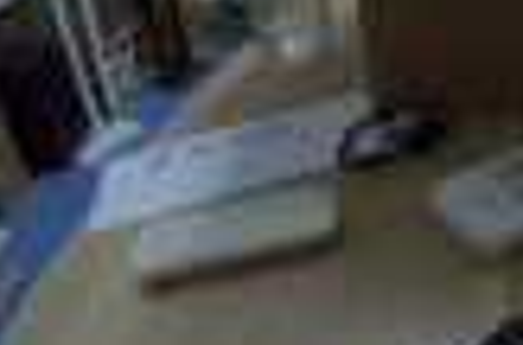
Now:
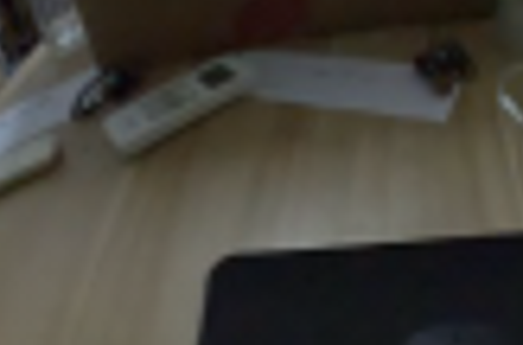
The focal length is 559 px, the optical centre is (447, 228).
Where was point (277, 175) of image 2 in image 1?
out of view
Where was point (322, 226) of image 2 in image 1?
out of view
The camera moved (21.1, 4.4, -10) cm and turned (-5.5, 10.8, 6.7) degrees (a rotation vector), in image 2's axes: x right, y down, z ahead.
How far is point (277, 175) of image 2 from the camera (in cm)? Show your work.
In image 1: out of view, so can't triangulate
Depth ≈ 36.2 cm
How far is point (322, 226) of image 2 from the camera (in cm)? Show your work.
In image 1: out of view, so can't triangulate
Depth ≈ 32.8 cm
